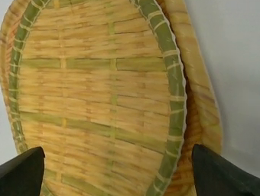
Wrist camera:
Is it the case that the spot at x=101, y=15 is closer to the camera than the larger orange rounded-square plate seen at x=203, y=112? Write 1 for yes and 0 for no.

0

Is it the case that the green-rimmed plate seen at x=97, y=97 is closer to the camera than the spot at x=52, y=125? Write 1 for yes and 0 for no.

1

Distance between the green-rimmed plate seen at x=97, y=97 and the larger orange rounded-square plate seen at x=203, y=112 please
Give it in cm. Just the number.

7.7

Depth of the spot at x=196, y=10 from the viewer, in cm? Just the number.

17.4

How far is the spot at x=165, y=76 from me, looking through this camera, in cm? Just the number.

15.7

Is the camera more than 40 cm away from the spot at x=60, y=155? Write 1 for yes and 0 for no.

0

